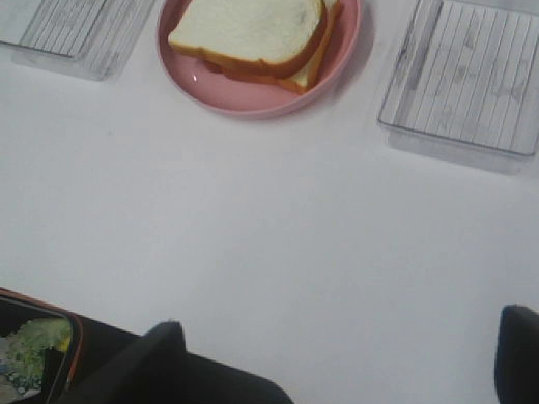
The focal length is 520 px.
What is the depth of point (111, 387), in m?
0.088
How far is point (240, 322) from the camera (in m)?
0.444
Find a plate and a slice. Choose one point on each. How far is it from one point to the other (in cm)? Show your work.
Plate: pixel (240, 99), depth: about 50.5 cm
Slice: pixel (256, 30), depth: about 47.1 cm
Difference across the image: about 5.8 cm
Depth difference = 50.5 - 47.1 = 3.4 cm
Straight-line distance = sqrt(difference across the image^2 + depth difference^2) = sqrt(5.8^2 + 3.4^2) = 6.7 cm
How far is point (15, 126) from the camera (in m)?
0.536
